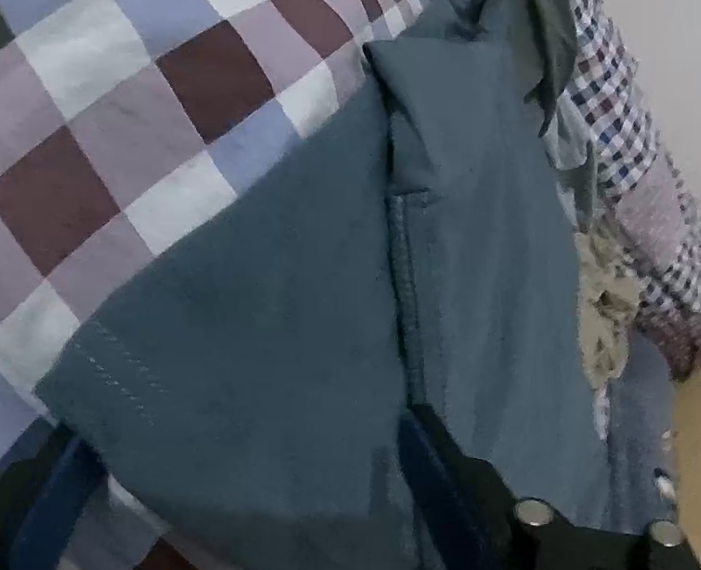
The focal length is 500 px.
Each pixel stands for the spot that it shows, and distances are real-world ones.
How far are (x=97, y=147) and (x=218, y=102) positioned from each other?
0.104 ft

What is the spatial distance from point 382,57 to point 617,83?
0.944 metres

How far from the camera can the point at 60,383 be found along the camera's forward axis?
0.295ft

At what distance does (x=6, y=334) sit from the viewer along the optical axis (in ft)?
0.299

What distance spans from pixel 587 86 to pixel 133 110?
96.2 cm

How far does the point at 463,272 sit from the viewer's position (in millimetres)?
163

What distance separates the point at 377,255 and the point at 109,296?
73 millimetres

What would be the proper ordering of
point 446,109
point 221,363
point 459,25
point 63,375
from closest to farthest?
point 63,375 < point 221,363 < point 446,109 < point 459,25

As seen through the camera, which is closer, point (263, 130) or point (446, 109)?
point (263, 130)

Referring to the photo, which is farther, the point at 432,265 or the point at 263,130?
the point at 432,265

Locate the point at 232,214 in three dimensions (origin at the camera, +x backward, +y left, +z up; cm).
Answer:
(-11.3, 2.7, 1.6)

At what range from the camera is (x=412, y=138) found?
0.479ft

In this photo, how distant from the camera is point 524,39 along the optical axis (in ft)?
1.153

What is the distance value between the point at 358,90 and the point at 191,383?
0.100m

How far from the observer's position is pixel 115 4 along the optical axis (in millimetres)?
93

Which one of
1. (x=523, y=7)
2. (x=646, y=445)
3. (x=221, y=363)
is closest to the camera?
(x=221, y=363)

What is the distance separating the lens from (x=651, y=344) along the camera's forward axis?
115.8 centimetres

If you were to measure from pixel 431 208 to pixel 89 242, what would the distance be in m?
0.096

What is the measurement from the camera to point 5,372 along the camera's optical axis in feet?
0.300

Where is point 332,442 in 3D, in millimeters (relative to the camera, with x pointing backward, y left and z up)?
(-126, 4, -41)

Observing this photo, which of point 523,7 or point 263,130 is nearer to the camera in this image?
point 263,130

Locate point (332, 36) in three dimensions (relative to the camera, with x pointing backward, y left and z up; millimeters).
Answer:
(-145, 3, 78)

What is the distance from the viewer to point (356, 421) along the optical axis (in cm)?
13.2
